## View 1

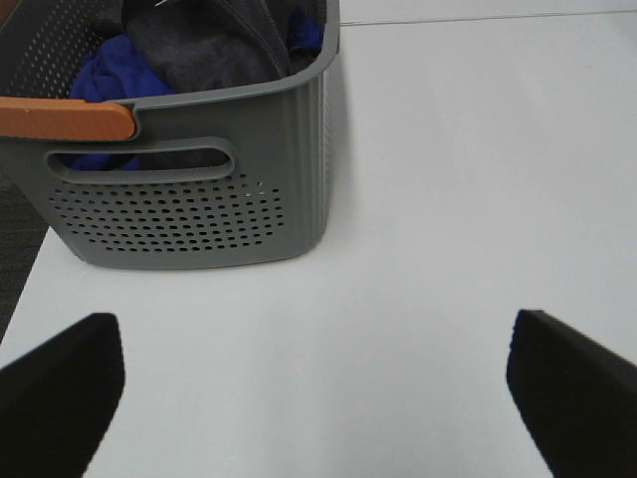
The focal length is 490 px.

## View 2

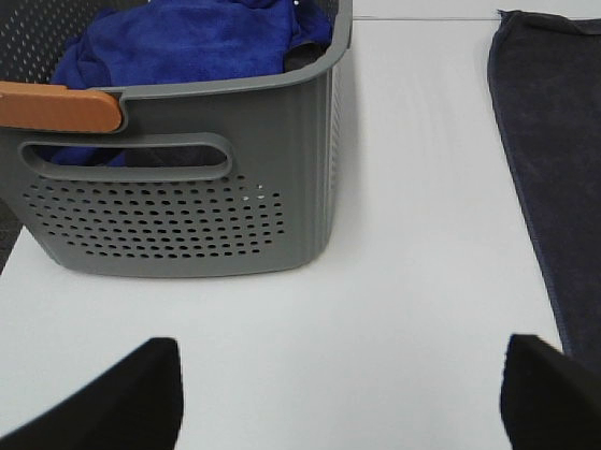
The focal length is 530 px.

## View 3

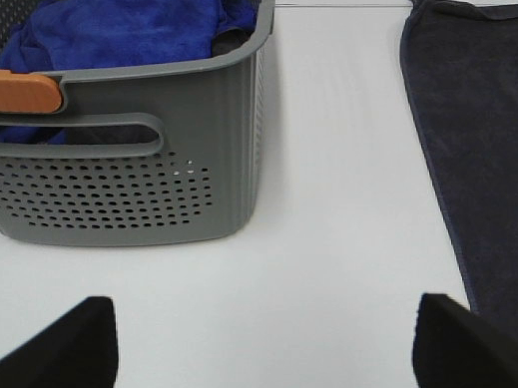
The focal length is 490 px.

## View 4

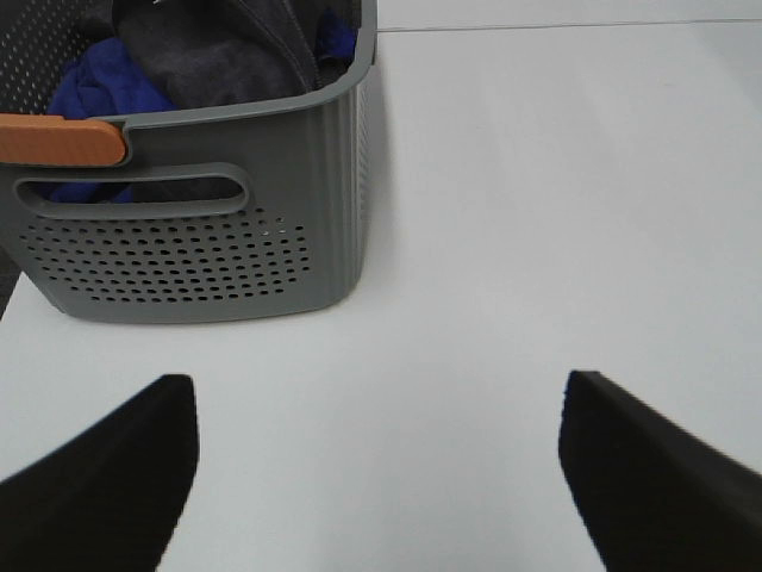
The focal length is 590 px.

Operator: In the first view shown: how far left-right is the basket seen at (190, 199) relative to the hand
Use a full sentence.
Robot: Relative to the jaws, the side-to-side position of the basket seen at (190, 199) is 9 centimeters to the left.
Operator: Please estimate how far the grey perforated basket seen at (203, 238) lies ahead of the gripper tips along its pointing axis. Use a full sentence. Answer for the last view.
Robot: The approach depth from the fingertips to the grey perforated basket seen at (203, 238) is about 23 centimeters.
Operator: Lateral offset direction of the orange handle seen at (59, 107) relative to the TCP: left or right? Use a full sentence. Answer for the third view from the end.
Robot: The orange handle seen at (59, 107) is positioned to the gripper's left.
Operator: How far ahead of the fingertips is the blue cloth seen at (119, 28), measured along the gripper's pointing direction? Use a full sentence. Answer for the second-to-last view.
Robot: The axial distance from the jaws to the blue cloth seen at (119, 28) is 39 centimeters.
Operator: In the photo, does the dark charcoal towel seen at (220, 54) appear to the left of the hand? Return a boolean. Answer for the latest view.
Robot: True
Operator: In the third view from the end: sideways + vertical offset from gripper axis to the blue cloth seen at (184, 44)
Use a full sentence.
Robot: The horizontal and vertical correction to target the blue cloth seen at (184, 44) is 13 centimeters to the left and 6 centimeters up.
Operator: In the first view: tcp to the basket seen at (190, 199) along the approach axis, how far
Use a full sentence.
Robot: The axial distance from the jaws to the basket seen at (190, 199) is 24 centimeters.
